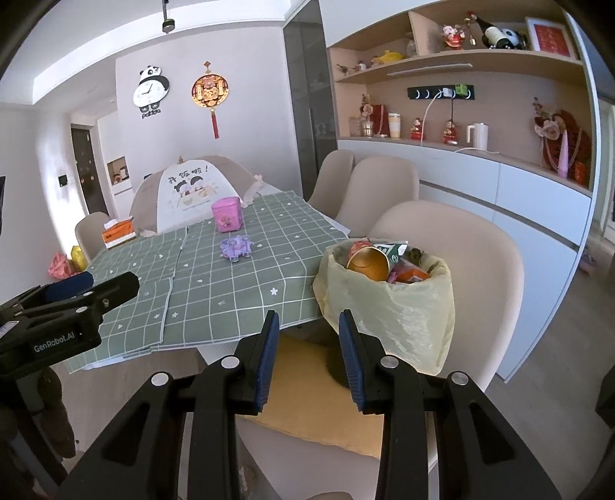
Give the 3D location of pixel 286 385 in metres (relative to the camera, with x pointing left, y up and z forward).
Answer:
(0.047, -0.280, 0.471)

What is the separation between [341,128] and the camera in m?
1.60

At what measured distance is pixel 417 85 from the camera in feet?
3.52

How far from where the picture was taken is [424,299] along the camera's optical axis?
0.31 metres

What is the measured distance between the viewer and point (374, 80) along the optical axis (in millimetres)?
1329

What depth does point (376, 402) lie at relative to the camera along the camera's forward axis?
0.07m

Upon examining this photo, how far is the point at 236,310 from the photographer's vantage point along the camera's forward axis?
39.9 cm

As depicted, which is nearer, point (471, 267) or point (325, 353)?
point (471, 267)

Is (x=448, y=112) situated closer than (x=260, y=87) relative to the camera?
Yes

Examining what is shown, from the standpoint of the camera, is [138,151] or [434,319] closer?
[434,319]

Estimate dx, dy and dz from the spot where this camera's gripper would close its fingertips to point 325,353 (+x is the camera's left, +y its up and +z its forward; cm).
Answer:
(-4.1, -19.3, 41.6)

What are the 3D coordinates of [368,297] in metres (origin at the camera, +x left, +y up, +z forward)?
(-0.085, -0.054, 0.325)

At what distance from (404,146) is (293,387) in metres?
1.20

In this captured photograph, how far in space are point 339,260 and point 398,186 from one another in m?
0.76

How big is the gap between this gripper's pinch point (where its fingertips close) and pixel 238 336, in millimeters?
304

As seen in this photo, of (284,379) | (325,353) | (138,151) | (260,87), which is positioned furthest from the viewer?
(260,87)

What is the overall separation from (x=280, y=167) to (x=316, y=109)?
823mm

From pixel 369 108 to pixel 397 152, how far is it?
648 mm

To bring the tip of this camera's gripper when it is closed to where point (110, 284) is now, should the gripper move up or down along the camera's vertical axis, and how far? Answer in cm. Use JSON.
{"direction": "up", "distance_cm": 2.0}

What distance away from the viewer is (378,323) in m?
0.32

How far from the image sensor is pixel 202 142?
1.99m

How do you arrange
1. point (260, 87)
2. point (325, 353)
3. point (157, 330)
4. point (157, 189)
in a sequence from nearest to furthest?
point (157, 330) < point (325, 353) < point (157, 189) < point (260, 87)

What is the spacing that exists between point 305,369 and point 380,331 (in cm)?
25.5

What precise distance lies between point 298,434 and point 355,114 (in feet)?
6.36

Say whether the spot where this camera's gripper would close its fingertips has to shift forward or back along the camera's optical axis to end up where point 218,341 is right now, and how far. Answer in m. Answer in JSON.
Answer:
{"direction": "forward", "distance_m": 0.238}

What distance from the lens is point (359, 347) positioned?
0.297 ft

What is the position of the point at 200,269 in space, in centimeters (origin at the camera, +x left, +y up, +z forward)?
(25.6, -2.5, 52.3)
